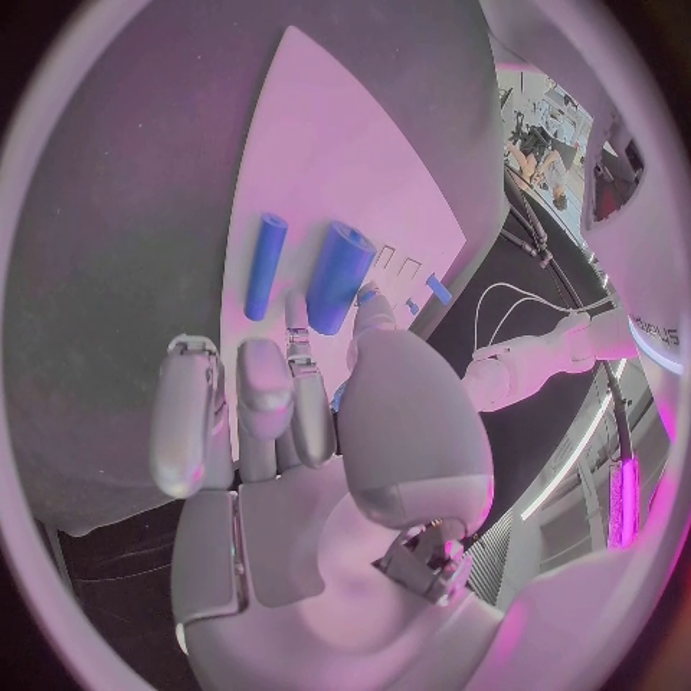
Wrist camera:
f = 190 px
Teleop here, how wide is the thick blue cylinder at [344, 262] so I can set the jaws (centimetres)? 3.0 centimetres.
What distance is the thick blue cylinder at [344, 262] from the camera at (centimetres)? 11.2 centimetres.
